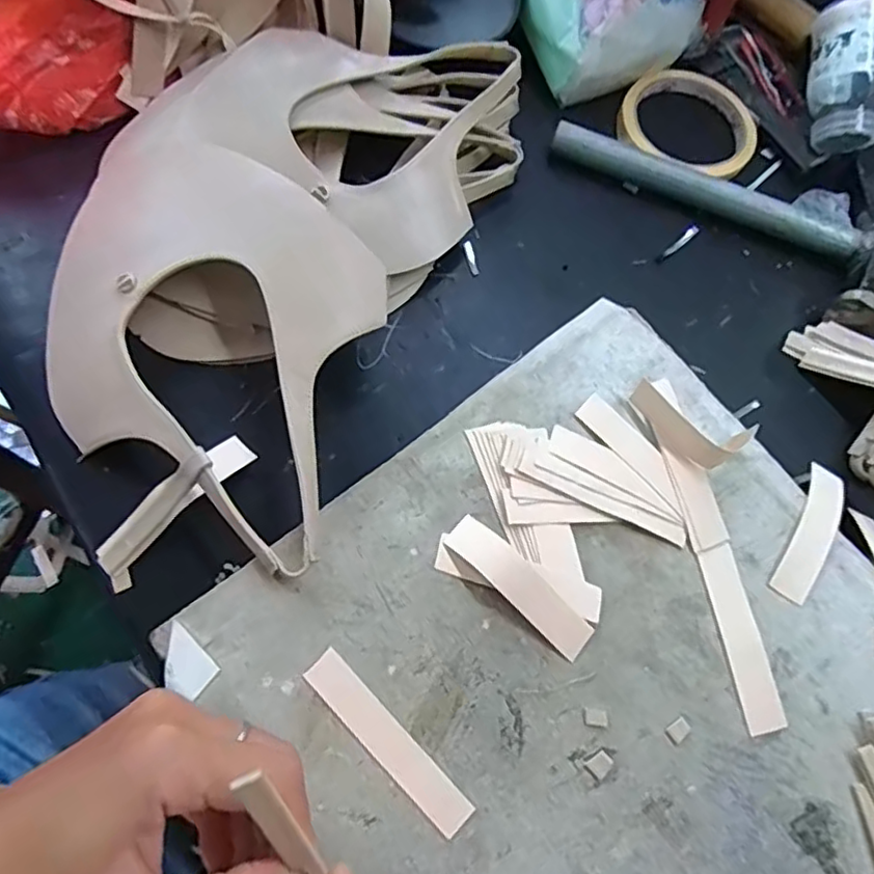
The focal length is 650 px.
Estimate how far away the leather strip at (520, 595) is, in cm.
30.2
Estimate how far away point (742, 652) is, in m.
0.31
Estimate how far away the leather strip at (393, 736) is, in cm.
27.6
